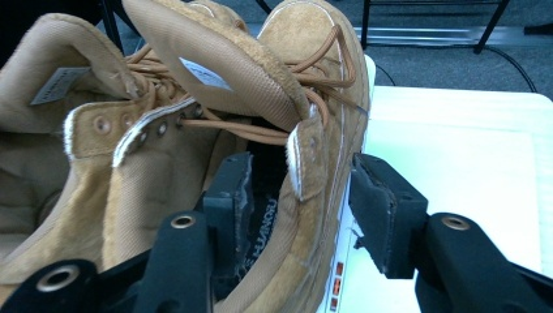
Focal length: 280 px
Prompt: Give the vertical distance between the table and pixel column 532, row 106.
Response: 0 mm.

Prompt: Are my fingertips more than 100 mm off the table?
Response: Yes.

